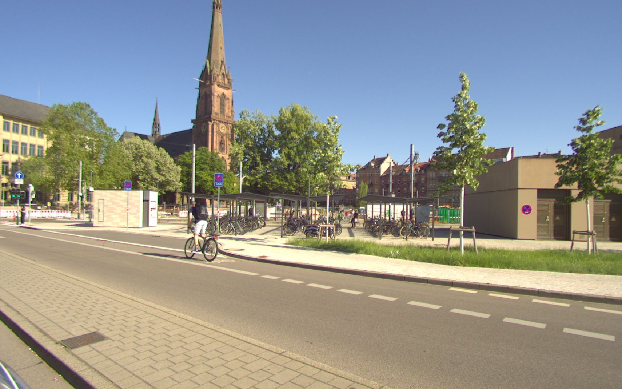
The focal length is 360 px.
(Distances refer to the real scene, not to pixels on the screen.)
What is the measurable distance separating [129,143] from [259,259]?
251 feet

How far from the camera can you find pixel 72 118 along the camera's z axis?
6541cm

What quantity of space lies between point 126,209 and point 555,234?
28.5m

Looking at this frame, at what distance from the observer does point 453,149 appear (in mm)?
12162

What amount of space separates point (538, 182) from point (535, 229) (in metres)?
2.61

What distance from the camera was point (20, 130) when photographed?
7437cm

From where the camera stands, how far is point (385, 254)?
1274 cm

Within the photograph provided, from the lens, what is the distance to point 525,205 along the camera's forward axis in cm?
2098

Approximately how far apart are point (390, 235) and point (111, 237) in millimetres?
17062

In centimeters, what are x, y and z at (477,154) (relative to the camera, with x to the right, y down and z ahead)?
(532, -126, 1182)

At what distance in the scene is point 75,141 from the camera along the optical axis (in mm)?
67237

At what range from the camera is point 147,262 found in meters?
10.2

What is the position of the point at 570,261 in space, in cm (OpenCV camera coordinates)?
(856, 214, 1225)

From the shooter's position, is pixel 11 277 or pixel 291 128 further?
pixel 291 128

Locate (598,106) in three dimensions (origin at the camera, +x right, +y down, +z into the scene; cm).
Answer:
(1094, -325, 1423)

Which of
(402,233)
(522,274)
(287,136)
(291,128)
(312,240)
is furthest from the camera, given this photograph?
(287,136)

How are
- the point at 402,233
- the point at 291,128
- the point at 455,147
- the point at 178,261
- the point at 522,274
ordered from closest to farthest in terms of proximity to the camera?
the point at 522,274 < the point at 178,261 < the point at 455,147 < the point at 402,233 < the point at 291,128

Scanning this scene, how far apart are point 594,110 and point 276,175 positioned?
53893mm

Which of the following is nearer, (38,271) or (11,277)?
(11,277)

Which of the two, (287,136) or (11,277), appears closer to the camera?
(11,277)

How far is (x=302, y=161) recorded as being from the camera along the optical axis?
68123 millimetres

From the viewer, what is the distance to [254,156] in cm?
6544

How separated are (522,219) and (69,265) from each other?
2170 cm
